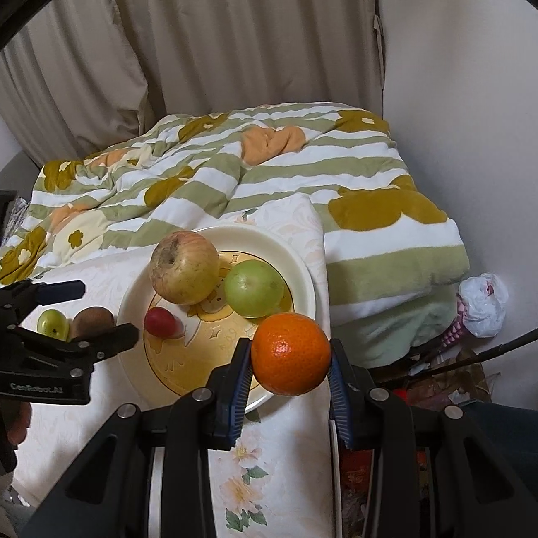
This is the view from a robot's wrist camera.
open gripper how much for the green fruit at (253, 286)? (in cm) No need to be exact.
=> roughly 5 centimeters
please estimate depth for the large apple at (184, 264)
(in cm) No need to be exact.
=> roughly 21 centimeters
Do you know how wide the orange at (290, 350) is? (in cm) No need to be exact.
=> roughly 3 centimeters
